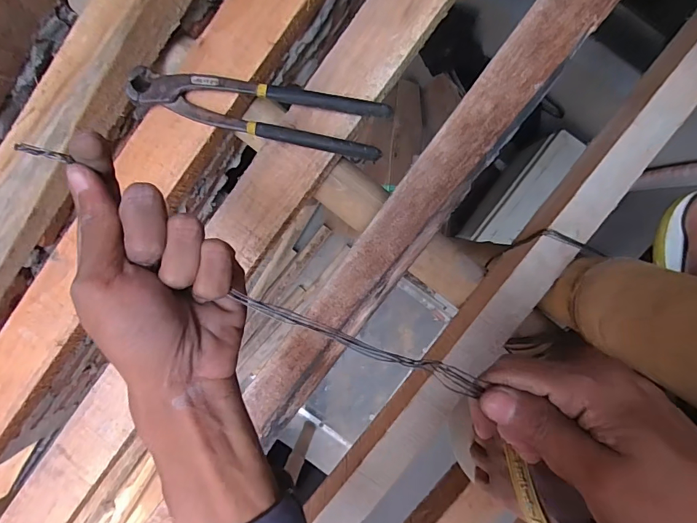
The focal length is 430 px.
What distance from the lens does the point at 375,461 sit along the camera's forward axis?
0.401 m

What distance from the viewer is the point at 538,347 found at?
0.454 m

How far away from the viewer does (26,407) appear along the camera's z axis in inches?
16.67

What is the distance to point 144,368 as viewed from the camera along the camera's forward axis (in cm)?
18.8

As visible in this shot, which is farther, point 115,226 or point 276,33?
point 276,33

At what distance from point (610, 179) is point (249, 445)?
36.7 cm

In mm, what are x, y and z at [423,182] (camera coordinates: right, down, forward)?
(68, -71, 387)

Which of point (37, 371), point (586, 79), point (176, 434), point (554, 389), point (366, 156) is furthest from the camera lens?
point (586, 79)

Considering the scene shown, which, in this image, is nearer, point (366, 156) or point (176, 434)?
point (176, 434)

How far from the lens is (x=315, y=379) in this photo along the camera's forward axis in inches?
16.44

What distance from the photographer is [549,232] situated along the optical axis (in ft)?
1.255

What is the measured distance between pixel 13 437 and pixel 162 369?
1.236 feet

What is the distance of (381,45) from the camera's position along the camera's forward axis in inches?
14.66

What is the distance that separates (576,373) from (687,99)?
0.332 m

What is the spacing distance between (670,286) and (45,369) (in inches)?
20.31

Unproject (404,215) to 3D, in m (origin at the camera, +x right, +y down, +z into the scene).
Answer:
(0.051, -0.042, 0.390)

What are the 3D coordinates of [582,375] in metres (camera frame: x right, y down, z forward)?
(0.100, 0.049, 0.183)

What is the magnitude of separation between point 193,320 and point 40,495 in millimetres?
377

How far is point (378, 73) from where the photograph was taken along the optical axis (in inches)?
14.66

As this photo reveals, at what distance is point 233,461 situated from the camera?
221 mm

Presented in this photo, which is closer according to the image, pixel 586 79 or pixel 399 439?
pixel 399 439

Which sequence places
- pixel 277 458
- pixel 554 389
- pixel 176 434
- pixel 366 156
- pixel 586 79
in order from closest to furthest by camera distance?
pixel 554 389, pixel 176 434, pixel 366 156, pixel 586 79, pixel 277 458

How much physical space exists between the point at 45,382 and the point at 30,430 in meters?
0.065
